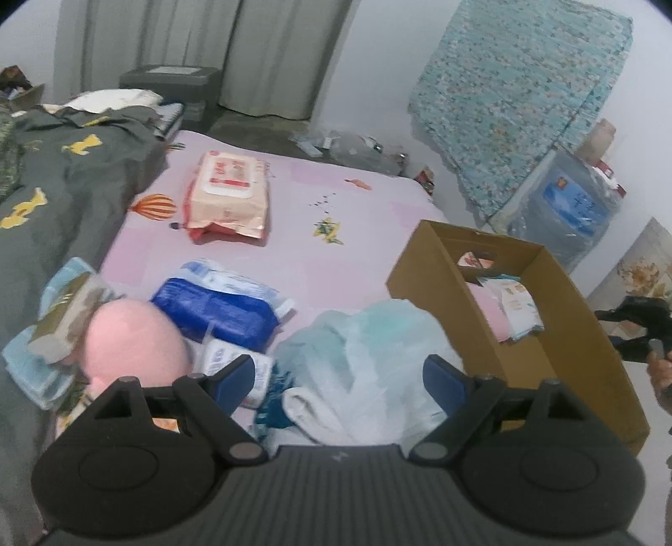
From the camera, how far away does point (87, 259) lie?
268mm

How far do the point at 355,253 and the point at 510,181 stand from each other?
3.432ft

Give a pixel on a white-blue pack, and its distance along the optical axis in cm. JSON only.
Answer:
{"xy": [519, 303], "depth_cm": 44.2}

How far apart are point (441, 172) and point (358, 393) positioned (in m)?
1.71

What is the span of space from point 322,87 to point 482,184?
143.1 centimetres

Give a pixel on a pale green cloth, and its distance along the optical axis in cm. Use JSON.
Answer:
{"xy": [370, 357], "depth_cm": 22.2}

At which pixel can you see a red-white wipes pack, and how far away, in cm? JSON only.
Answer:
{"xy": [229, 189], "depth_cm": 39.9}

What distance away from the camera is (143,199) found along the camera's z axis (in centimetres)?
38.6

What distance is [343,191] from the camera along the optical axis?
1.944 ft

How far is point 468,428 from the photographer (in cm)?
6.7

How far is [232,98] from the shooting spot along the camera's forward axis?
200.0cm

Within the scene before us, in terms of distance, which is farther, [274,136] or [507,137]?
[274,136]

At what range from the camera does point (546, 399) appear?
2.93 inches

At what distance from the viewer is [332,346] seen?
0.25 meters

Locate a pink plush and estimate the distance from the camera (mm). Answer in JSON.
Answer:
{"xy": [135, 340], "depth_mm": 191}

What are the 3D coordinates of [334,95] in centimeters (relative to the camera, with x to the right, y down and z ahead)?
(-1.8, -130.2, 185.3)

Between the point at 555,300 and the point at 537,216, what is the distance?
0.46 metres

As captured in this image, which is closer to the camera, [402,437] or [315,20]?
[402,437]

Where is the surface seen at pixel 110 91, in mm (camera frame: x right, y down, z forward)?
(-559, -477, 500)

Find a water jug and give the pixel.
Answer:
(576,206)

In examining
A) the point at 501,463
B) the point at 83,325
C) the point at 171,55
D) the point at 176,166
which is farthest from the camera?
the point at 171,55

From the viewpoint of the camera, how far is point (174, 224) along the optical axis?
384 millimetres

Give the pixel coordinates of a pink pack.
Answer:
(489,309)
